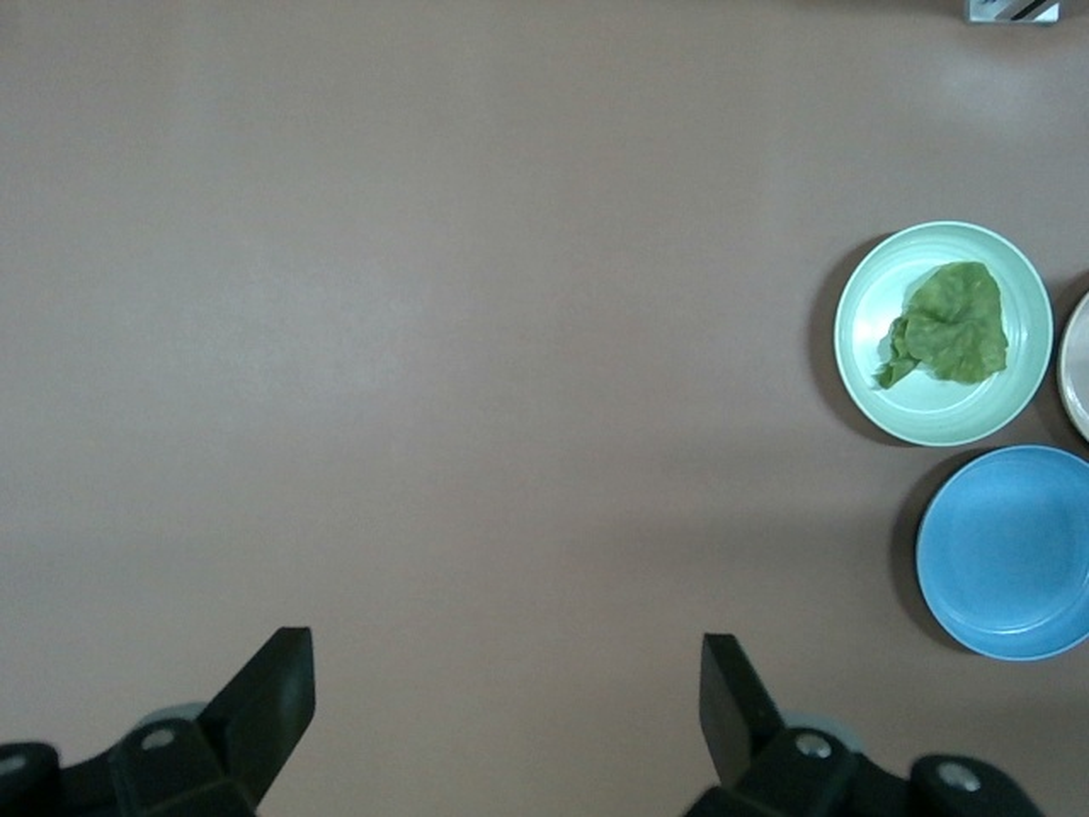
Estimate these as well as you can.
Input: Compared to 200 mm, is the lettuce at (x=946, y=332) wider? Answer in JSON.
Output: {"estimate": false}
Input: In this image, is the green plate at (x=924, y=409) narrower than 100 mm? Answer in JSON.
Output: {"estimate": false}
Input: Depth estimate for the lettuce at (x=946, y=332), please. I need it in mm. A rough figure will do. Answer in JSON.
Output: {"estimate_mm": 585}
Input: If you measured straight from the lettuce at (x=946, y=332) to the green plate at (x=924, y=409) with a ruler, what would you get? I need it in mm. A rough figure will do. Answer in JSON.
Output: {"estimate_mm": 71}
